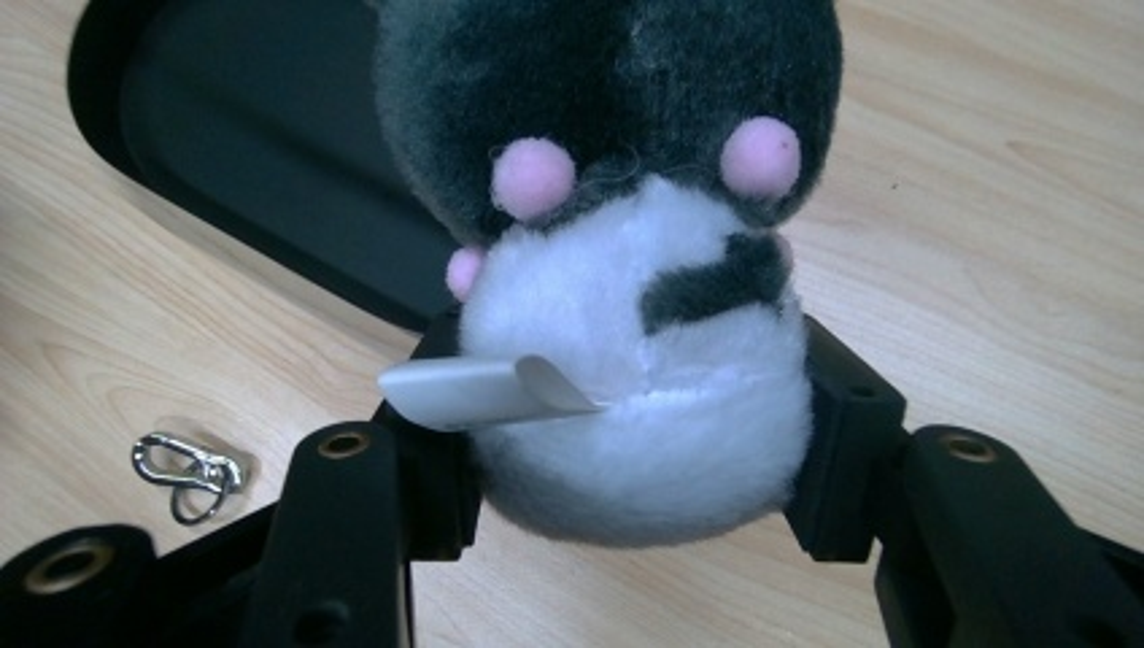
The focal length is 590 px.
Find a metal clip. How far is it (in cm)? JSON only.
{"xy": [211, 473], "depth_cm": 25.4}
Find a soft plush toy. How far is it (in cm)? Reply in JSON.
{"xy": [608, 128], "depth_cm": 6.8}
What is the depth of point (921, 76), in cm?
26.2
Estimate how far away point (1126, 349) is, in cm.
22.8
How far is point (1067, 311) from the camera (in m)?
0.233
